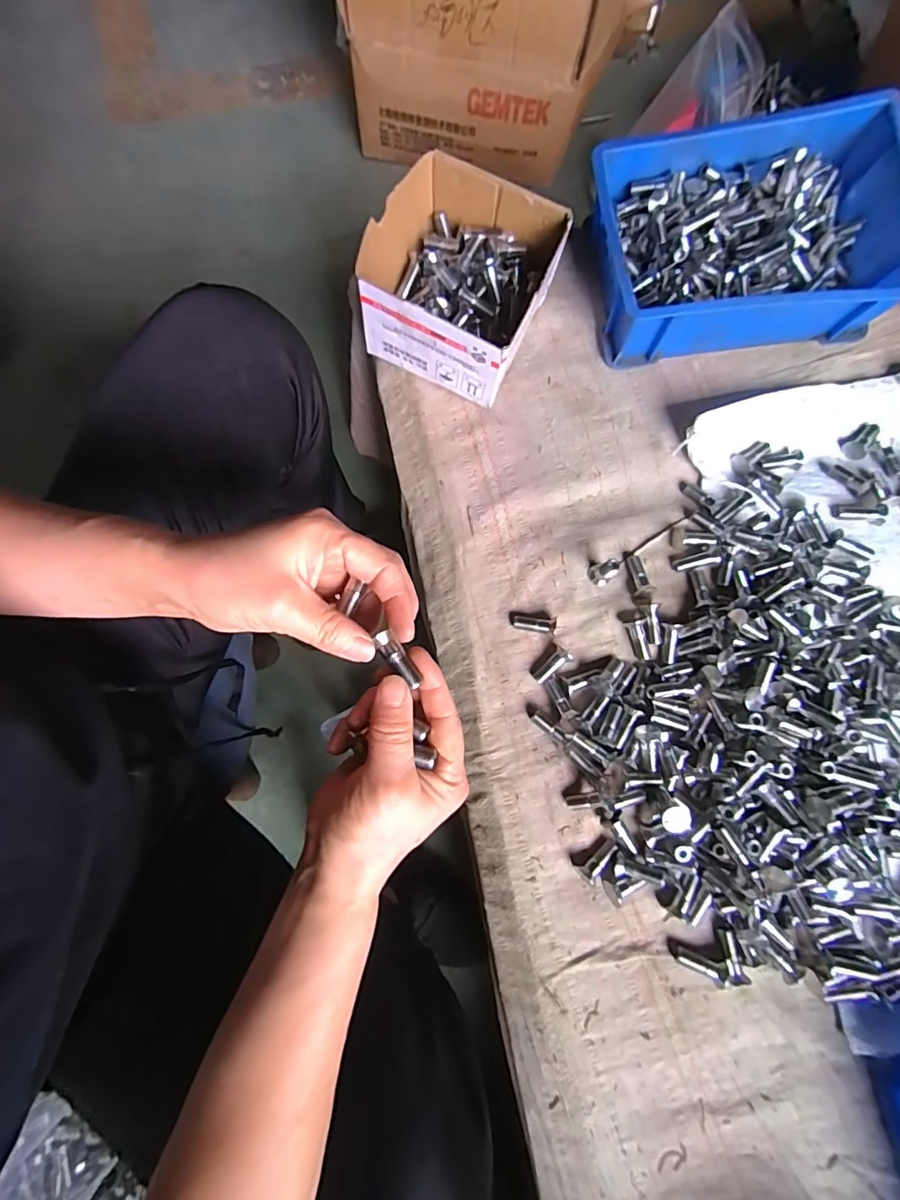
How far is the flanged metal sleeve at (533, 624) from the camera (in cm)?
41.5
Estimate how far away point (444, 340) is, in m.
0.393
